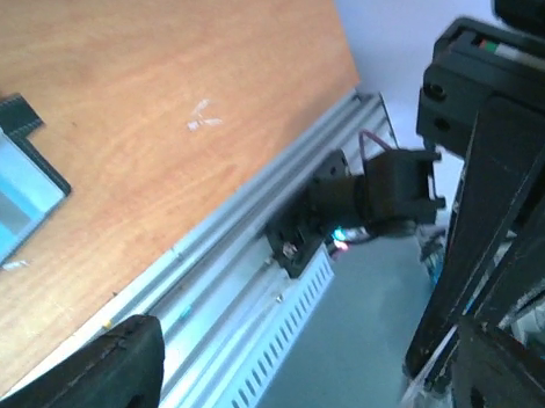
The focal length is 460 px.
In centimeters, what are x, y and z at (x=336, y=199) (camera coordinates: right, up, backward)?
(7.0, 0.5, -48.8)

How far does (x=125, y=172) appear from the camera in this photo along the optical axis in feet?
1.111

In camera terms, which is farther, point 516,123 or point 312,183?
point 312,183

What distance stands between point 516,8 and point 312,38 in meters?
0.521

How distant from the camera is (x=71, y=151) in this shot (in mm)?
306

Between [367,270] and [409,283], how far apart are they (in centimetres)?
16.2

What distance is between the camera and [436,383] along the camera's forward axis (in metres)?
0.114

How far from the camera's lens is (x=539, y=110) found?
0.116 meters

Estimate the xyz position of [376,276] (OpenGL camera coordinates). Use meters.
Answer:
(0.150, -0.104, -0.652)

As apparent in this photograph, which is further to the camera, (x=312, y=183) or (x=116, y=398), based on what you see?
(x=312, y=183)

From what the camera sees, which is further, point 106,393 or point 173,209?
point 173,209

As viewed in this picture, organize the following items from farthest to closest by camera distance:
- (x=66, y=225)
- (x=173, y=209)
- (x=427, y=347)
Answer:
(x=173, y=209), (x=66, y=225), (x=427, y=347)

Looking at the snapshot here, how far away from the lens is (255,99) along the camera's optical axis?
1.561ft

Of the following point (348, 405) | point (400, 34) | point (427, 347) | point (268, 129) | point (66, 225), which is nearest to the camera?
point (427, 347)

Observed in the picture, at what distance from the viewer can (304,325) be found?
491mm

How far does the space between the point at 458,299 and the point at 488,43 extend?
7.7 centimetres

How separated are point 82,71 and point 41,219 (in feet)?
0.356

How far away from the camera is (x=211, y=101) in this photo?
422mm

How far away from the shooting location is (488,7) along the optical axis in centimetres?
61.0

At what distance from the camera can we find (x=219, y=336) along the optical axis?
39.2 centimetres

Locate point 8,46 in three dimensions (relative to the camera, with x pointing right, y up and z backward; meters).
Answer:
(-0.159, 0.095, -0.280)

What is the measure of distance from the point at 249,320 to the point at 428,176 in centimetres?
21.8
